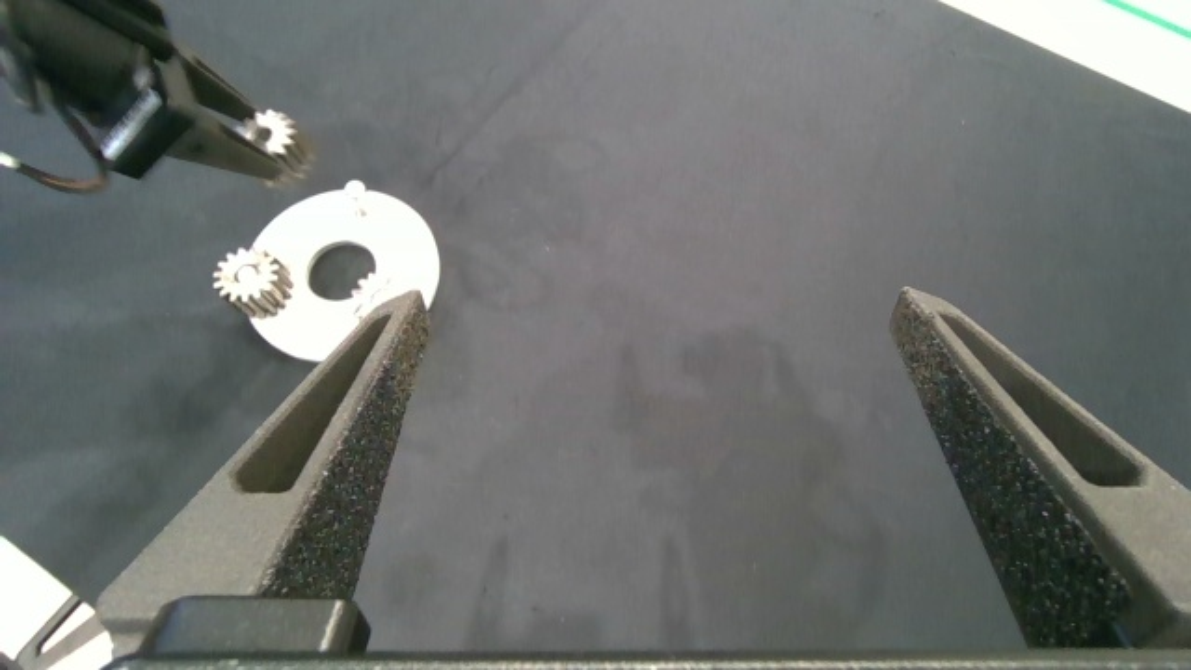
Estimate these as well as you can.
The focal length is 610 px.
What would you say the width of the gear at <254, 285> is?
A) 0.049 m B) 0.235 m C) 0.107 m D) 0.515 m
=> A)
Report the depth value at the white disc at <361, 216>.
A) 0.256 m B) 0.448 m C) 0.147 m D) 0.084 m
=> B)
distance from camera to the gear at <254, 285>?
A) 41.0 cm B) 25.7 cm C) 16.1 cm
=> A)
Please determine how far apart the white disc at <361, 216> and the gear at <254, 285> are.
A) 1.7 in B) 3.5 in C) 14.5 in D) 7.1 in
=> B)
